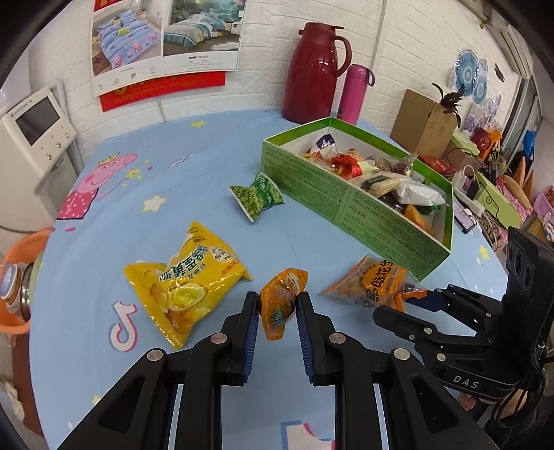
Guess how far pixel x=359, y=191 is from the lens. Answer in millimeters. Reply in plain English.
Relative to the camera, pixel x=359, y=191 sits at a depth of 222 millimeters.
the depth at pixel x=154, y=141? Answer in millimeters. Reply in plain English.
The distance between the lens and pixel x=154, y=141 is 403 millimeters.
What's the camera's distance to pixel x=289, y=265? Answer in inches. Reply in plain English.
Relative to the camera, pixel x=289, y=265 sits at a depth of 9.3 inches.
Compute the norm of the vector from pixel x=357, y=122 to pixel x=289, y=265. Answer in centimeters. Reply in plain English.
The direct distance between pixel x=357, y=122 and pixel x=289, y=265 works out to 59.5 centimeters.
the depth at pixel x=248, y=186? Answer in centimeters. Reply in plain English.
The distance between the lens and pixel x=248, y=186 is 31.4 centimeters.
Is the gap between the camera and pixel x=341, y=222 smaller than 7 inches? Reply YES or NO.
NO
